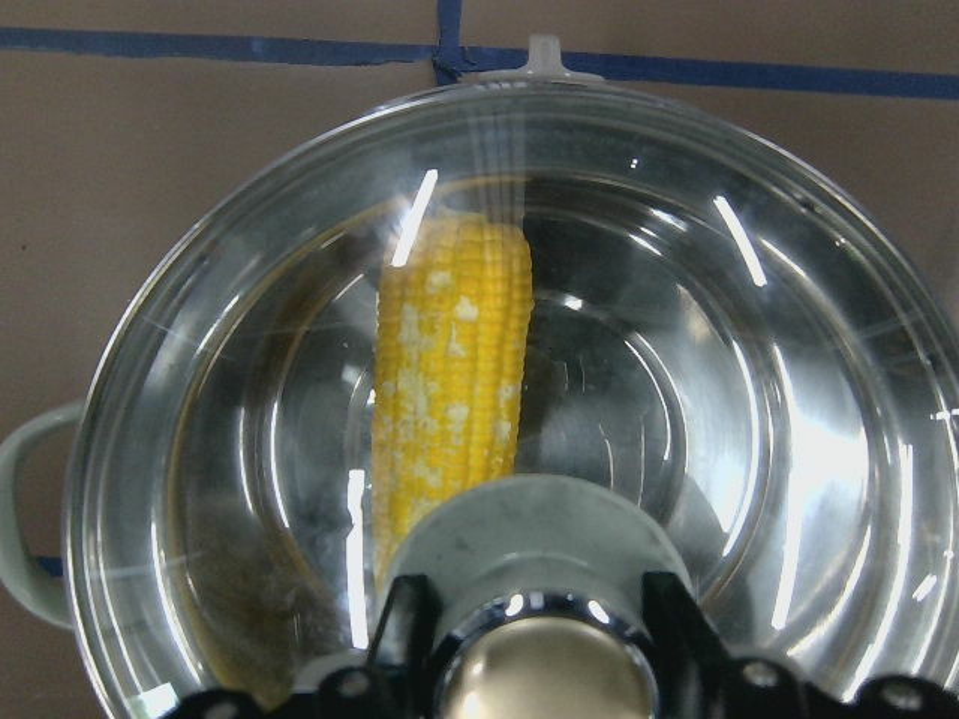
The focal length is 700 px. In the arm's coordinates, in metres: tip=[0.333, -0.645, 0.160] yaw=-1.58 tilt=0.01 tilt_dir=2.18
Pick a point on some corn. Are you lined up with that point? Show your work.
Corn: pixel (454, 310)
Going straight down, the gripper lands at: (533, 610)
Gap right in the picture ~ -0.020 m
Gap up in the picture ~ 0.066 m
Picture right, in the arm's axes = (cos(yaw), sin(yaw)) = (cos(-1.58), sin(-1.58)) = (-0.009, -1.000)
Picture up, in the arm's axes = (-sin(yaw), cos(yaw)) = (1.000, -0.009)
Move = gap right * picture right + gap up * picture up = -0.020 * (-0.009, -1.000) + 0.066 * (1.000, -0.009) = (0.066, 0.019) m
Target = tip + move = (0.333, -0.645) + (0.066, 0.019) = (0.399, -0.626) m
Distance to move = sqrt(0.066**2 + 0.019**2) = 0.069 m
Lined up (within 0.02 m)? 0.069 >= 0.02, so no
